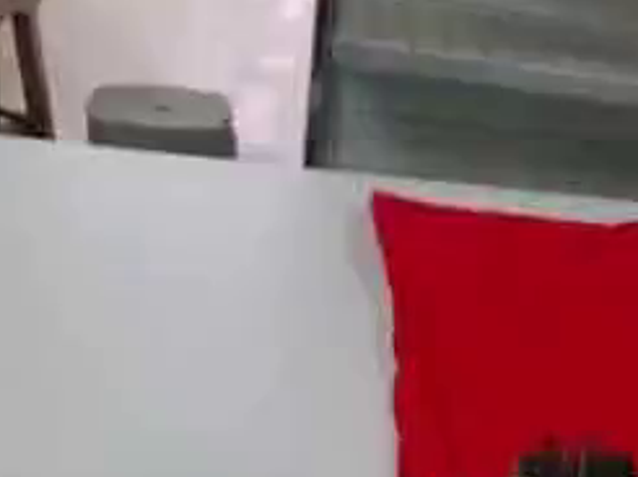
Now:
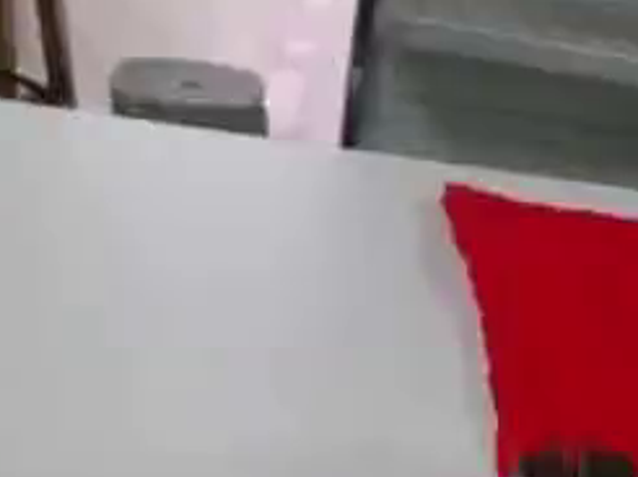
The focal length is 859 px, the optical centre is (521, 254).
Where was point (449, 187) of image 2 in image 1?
[376, 195]
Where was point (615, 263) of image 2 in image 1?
[511, 252]
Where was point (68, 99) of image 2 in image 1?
[47, 128]
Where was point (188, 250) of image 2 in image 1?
[161, 252]
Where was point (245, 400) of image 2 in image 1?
[206, 358]
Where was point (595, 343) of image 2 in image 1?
[484, 313]
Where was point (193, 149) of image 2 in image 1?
[163, 171]
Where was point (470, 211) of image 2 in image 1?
[391, 217]
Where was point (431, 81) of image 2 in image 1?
[390, 98]
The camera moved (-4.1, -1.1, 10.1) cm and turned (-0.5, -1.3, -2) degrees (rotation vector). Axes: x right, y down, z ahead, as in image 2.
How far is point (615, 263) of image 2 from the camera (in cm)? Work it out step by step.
Match in image 1: (511, 252)
Lens distortion: small
With the camera's turn undone = (511, 252) rotated by (0.5, 1.3, 2) degrees = (531, 244)
Disparity in x = 531 - 615 = -84 px
Pixels from centre = 531 - 521 = 10 px
Depth = (focal length · move right - pixels from centre · move ahead) / disparity = (859 · (-4.1) - 10 · 10.1) / (-84) = (-3521.9 - 101) / (-84) = -3622.9 / (-84) = 43.1 cm
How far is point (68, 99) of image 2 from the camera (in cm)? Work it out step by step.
Match in image 1: (47, 128)
Lens distortion: small
With the camera's turn undone = (47, 128) rotated by (0.5, 1.3, 2) degrees = (76, 106)
Disparity in x = 76 - 68 = 8 px, too small to triangulate
Depth ≈ 138.8 cm
